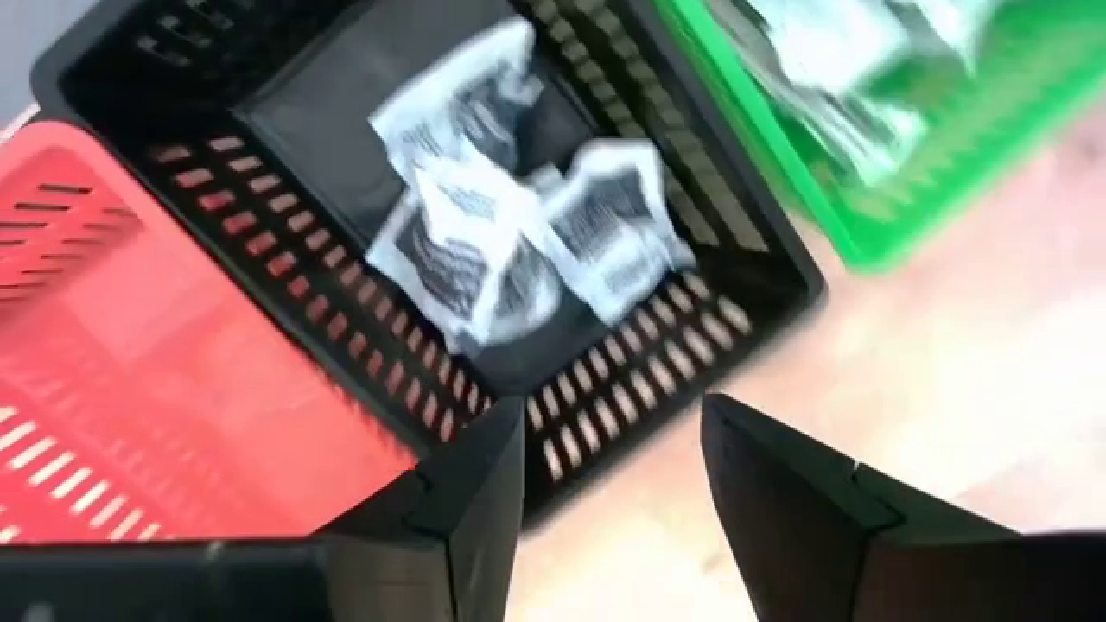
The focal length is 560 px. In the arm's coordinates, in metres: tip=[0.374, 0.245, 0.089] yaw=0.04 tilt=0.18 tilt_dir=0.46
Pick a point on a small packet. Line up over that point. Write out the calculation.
Small packet: pixel (609, 241)
Spot straight below the gripper: (549, 310)
Error right in the picture ≈ 0.019 m
Error up in the picture ≈ 0.022 m
Picture right, in the arm's axes = (cos(yaw), sin(yaw)) = (cos(0.04), sin(0.04)) = (0.999, 0.040)
Picture up, in the arm's axes = (-sin(yaw), cos(yaw)) = (-0.040, 0.999)
Move = error right × picture right + error up × picture up = 0.019 × (0.999, 0.040) + 0.022 × (-0.040, 0.999) = (0.018, 0.023) m
New position = tip + move = (0.374, 0.245) + (0.018, 0.023) = (0.392, 0.268) m
Length of the move = √(0.018² + 0.023²) = 0.029 m
Already lined up (within 0.02 m)? 0.029 ≥ 0.02, so no
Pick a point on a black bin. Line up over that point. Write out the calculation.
Black bin: pixel (159, 69)
Spot straight below the gripper: (549, 310)
Error right in the picture ≈ -0.093 m
Error up in the picture ≈ 0.069 m
Picture right, in the arm's axes = (cos(yaw), sin(yaw)) = (cos(0.04), sin(0.04)) = (0.999, 0.040)
Picture up, in the arm's axes = (-sin(yaw), cos(yaw)) = (-0.040, 0.999)
Move = error right × picture right + error up × picture up = -0.093 × (0.999, 0.040) + 0.069 × (-0.040, 0.999) = (-0.096, 0.065) m
New position = tip + move = (0.374, 0.245) + (-0.096, 0.065) = (0.278, 0.310) m
Length of the move = √((-0.096)² + 0.065²) = 0.116 m
Already lined up (within 0.02 m)? 0.116 ≥ 0.02, so no
